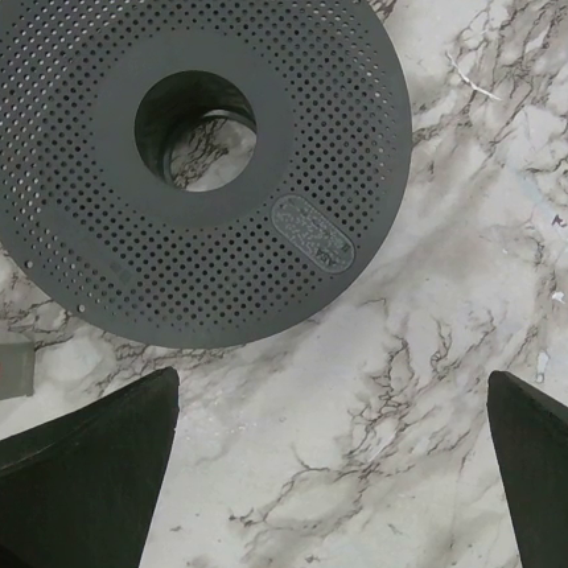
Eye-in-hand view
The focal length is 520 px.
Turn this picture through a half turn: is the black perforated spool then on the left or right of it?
right

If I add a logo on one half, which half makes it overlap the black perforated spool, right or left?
left

